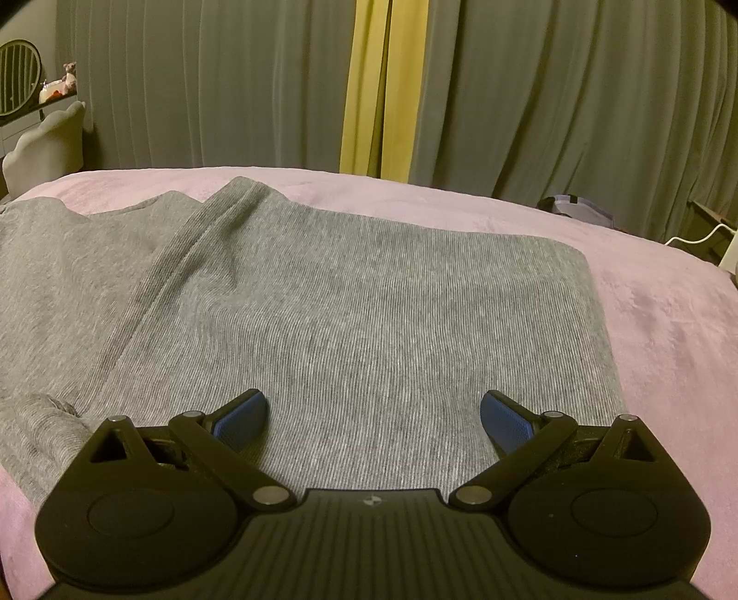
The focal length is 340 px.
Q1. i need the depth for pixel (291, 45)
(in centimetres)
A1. 81.1 centimetres

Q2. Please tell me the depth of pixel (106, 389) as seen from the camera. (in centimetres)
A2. 14.3 centimetres

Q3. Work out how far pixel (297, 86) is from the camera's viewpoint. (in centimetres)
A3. 90.0 centimetres

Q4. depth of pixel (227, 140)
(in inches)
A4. 40.8 inches

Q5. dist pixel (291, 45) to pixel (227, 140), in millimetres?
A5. 409 millimetres

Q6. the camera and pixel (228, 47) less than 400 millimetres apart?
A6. no

